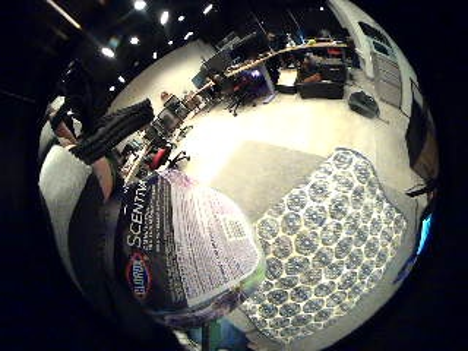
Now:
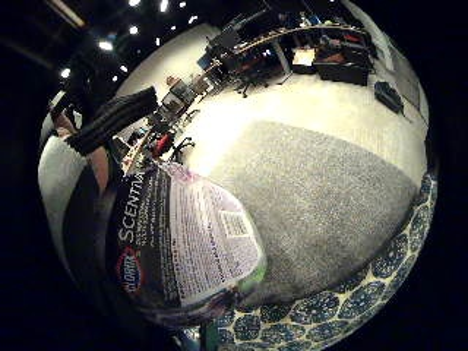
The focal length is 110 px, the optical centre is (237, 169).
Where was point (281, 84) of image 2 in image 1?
[267, 103]
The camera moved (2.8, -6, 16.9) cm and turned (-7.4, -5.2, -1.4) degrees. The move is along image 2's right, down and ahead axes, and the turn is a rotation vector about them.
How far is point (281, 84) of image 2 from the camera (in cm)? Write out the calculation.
Match in image 1: (267, 103)
Lens distortion: too large to triangulate
Depth ≈ 113.4 cm
